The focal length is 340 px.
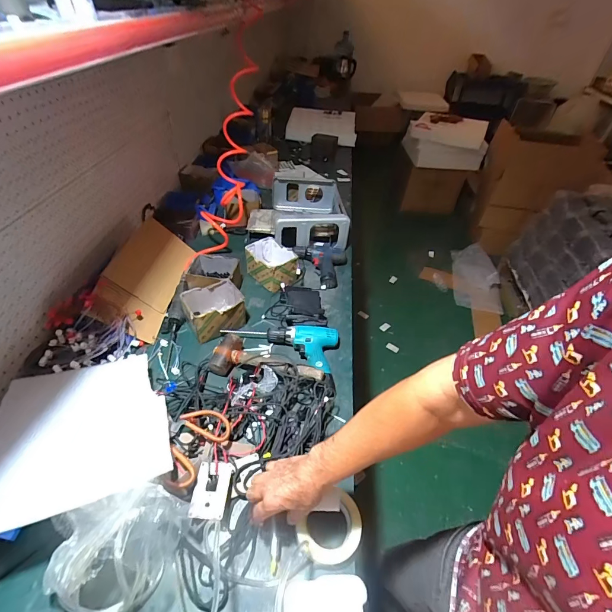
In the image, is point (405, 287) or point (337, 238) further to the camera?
point (405, 287)

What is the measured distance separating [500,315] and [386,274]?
0.78 m

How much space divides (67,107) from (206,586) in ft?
3.36

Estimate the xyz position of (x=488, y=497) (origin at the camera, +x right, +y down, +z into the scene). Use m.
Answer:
(0.719, 0.751, 1.317)

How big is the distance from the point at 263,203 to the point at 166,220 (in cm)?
42.9

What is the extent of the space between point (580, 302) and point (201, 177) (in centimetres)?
146.4

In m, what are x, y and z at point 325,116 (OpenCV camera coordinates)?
(0.129, -1.264, 2.238)

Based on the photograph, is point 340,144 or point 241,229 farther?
point 340,144

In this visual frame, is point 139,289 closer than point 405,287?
Yes

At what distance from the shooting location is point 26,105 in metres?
0.68

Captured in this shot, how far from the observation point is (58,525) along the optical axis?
1.802 feet

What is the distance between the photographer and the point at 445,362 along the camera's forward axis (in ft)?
1.28

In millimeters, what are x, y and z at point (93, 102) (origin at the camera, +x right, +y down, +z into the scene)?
(-533, -511, 843)

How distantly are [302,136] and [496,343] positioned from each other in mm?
2258

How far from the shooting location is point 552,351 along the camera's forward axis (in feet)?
0.86

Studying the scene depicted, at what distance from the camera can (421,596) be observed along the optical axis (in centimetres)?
56.7

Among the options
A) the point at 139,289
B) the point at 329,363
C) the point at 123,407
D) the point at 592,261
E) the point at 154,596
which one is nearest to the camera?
the point at 154,596

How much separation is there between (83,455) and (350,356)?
60.6 cm

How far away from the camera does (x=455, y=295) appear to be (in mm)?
2246

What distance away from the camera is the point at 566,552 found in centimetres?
20.6

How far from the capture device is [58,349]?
0.74m

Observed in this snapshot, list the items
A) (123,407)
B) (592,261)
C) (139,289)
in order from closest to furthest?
(123,407), (139,289), (592,261)

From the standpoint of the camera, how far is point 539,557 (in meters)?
0.23
